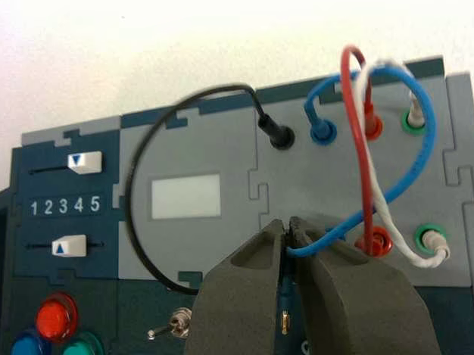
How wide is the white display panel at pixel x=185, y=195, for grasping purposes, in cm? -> Roughly 2.5 cm.
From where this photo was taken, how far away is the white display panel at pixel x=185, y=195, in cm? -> The camera is 19.7 cm from the white display panel at pixel x=185, y=195.
